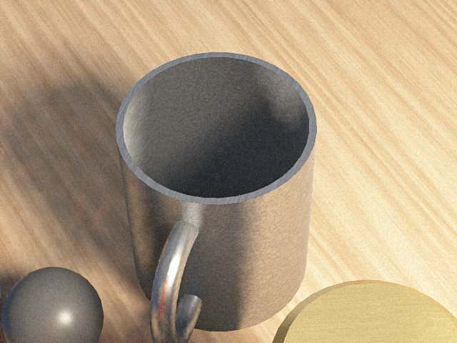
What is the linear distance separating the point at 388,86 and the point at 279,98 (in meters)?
0.13

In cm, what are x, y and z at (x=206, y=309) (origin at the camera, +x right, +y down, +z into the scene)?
(-0.9, 5.9, 46.3)

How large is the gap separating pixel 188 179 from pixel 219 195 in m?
0.02

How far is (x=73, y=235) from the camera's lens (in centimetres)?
51.0

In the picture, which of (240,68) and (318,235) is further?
(318,235)

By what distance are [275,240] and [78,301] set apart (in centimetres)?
8.5

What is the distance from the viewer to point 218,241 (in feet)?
1.39

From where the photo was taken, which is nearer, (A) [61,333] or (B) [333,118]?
(A) [61,333]

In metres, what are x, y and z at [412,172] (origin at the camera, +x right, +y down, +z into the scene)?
(0.090, 0.001, 0.531)

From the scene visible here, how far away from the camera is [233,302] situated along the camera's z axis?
1.506 ft

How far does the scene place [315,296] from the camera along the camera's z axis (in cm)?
34.7

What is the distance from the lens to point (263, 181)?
50.7cm

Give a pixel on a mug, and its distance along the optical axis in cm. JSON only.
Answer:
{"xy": [217, 153], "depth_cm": 50.1}

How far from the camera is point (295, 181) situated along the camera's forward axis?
41.7 cm

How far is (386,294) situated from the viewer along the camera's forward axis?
1.133 ft

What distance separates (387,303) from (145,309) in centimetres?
16.8

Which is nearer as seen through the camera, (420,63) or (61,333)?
(61,333)

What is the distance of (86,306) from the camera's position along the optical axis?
0.45 metres
